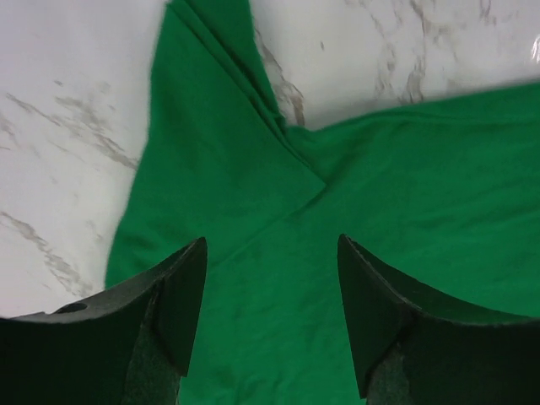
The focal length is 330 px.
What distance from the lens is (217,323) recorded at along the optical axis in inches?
9.86

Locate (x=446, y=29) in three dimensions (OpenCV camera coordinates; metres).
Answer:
(0.086, -0.087, 0.163)

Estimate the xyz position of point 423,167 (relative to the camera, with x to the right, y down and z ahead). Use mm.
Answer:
(86, -21, 189)

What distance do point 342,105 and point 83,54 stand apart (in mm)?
142

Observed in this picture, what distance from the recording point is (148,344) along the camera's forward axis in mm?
80

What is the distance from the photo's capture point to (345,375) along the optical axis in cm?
27.2

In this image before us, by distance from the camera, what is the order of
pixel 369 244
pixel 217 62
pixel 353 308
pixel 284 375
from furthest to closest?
pixel 284 375
pixel 369 244
pixel 217 62
pixel 353 308

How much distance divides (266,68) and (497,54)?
0.388ft

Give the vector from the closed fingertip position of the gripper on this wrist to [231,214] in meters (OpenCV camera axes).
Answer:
(-0.026, -0.012, 0.060)

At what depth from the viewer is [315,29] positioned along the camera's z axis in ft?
0.54

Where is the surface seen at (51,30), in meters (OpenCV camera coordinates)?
(-0.117, -0.091, 0.171)

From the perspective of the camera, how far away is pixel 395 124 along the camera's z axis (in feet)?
0.59

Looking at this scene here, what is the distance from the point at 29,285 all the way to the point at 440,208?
0.29m

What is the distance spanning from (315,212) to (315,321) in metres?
0.09

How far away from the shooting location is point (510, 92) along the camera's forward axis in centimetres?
17.1

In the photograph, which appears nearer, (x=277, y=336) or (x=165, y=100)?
(x=165, y=100)

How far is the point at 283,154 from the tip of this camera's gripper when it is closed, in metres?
0.06

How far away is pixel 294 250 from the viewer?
0.726 ft

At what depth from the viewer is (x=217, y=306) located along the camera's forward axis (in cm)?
24.3

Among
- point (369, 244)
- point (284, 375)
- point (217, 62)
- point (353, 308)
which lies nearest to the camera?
point (353, 308)

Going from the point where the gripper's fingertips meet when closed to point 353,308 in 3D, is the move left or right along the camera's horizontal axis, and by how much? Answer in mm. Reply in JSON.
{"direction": "right", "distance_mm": 30}

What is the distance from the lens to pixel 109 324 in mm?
61

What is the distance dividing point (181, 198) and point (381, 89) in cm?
13.2

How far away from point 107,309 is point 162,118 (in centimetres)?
13.4

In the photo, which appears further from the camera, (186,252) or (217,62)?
(217,62)

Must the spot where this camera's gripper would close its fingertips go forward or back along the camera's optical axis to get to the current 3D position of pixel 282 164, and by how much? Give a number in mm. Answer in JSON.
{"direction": "forward", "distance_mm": 44}

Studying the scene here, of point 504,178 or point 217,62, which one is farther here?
point 504,178
